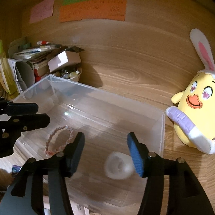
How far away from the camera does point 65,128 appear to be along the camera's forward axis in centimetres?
19.9

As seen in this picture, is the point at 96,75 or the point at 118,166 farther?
the point at 96,75

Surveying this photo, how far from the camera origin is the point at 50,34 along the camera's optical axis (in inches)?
9.74

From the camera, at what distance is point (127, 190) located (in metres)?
0.122

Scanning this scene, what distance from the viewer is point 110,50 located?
0.813 feet

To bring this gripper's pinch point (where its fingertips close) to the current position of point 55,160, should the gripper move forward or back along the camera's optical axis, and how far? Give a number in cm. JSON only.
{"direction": "back", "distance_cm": 6.4}

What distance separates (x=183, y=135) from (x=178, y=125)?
0.082ft

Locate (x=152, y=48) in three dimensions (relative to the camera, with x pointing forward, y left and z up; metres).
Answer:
(0.207, -0.114, 0.149)

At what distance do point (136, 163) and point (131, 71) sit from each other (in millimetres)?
246

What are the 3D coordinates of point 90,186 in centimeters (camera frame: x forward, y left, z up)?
(12.3, 2.6, -12.3)

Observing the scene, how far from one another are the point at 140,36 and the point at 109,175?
30.2cm

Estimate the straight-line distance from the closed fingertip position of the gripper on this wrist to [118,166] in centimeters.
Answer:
6.9

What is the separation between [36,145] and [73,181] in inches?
4.17

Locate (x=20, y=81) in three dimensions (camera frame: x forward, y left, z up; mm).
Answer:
(200, 243, 74)

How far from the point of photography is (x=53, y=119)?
0.694ft

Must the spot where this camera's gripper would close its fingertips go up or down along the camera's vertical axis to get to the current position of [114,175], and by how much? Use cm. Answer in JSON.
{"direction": "down", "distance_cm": 7.2}

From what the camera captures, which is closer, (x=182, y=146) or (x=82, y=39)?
(x=182, y=146)

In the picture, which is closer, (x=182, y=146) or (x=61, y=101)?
(x=182, y=146)

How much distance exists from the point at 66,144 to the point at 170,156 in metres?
0.213

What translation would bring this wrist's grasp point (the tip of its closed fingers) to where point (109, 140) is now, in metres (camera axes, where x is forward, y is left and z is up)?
(0.063, -0.006, -0.024)

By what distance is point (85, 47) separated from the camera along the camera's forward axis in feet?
0.852

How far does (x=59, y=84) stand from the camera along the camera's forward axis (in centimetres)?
21.1

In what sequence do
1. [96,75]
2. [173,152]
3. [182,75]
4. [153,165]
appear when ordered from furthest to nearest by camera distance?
1. [96,75]
2. [182,75]
3. [173,152]
4. [153,165]

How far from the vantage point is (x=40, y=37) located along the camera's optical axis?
259 millimetres

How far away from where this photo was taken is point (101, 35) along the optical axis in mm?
226

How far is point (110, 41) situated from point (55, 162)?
0.279 meters

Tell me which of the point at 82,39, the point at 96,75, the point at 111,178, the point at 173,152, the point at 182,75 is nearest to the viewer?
the point at 111,178
